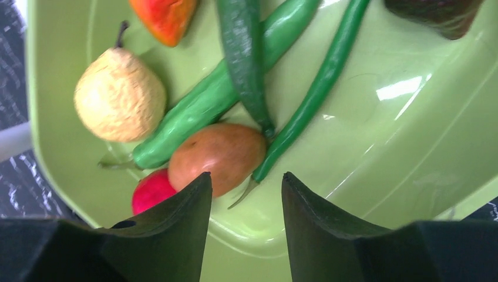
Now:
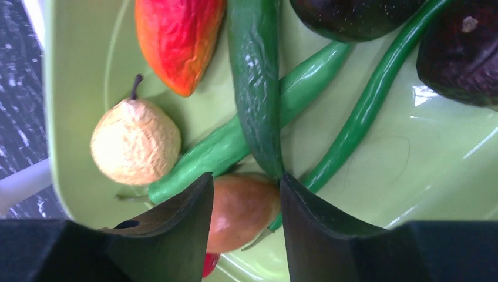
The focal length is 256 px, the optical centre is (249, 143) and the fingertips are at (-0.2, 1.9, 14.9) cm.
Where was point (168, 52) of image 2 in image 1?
out of view
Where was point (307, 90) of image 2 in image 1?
[287, 30]
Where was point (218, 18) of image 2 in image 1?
out of view
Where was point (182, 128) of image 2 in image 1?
[168, 87]
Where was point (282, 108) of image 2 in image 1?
[265, 51]
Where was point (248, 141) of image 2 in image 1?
[234, 86]
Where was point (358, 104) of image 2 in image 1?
[334, 42]
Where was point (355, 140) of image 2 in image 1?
[331, 79]
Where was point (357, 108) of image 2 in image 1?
[333, 46]
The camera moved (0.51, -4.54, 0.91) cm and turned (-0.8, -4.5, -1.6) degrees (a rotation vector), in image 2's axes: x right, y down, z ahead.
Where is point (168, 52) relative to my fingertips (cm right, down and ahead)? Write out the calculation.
Match in image 1: out of view, so can't triangulate
Depth ~ 16.3 cm
Right of the camera = (x - centre x) * depth / focal length = (168 - 249) * 16.3 / 256 = -5.2 cm
Down from the camera = (y - centre y) * depth / focal length = (52 - 143) * 16.3 / 256 = -5.8 cm
From the fingertips = (right, down, depth) - fingertips = (-5.2, -5.8, 16.3) - (-0.2, 1.9, 14.9) = (-5.0, -7.7, 1.4) cm
Between the fingers? no
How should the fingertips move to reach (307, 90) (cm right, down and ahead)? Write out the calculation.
Match in image 1: (287, 30)
Lens distortion: small
Corrected for the turn = (287, 30) rotated by (0.8, 4.5, 1.6) degrees = (311, 25)
Disparity in y = 25 - 90 = -65 px
Pixels from centre = 25 - 143 = -118 px
Depth = (focal length * move down - pixels from centre * move ahead) / disparity = (256 * (-4.54) - (-118) * 0.91) / (-65) = (-1162.24 - (-107.38)) / (-65) = -1054.86 / (-65) = 16.2 cm
Right of the camera = (x - centre x) * depth / focal length = (307 - 249) * 16.2 / 256 = 3.7 cm
Down from the camera = (y - centre y) * depth / focal length = (90 - 143) * 16.2 / 256 = -3.4 cm
From the fingertips = (right, down, depth) - fingertips = (3.7, -3.4, 16.2) - (-0.2, 1.9, 14.9) = (3.9, -5.3, 1.3) cm
Between the fingers? no
